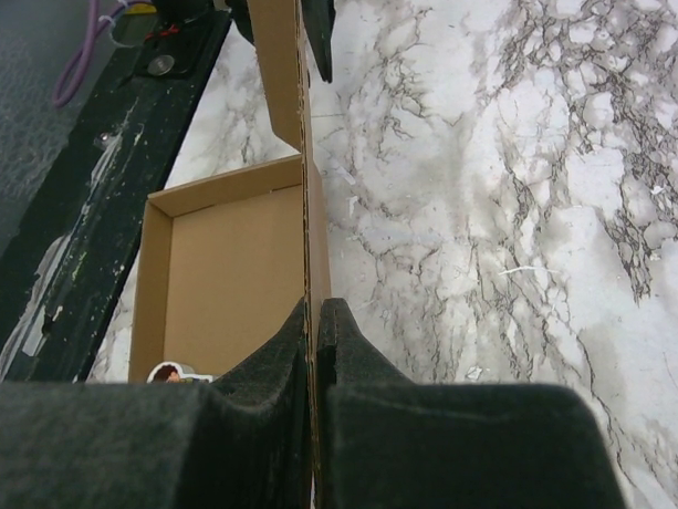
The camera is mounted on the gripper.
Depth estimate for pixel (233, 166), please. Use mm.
Approximately 391mm.
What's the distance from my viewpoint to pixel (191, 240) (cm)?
Pixel (191, 240) sits about 34.4cm away.
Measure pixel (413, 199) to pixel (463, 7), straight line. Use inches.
It comes to 9.3in.
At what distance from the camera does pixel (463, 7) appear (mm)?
Somewhere near 434mm.
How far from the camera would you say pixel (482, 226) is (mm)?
323mm.
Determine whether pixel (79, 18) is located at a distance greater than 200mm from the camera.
Yes.
